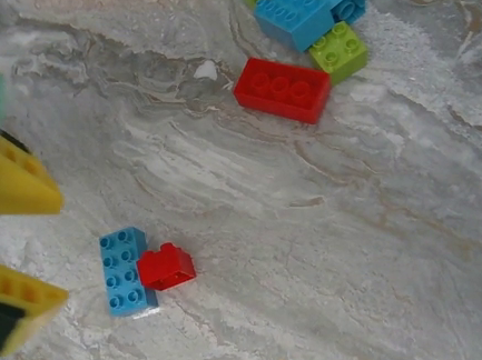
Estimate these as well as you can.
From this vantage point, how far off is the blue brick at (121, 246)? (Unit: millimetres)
Roughly 336 mm.

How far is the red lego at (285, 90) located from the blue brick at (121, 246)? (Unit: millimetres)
Looks like 168 mm.

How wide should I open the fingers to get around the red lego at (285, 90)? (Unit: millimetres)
Somewhere near 36 mm.

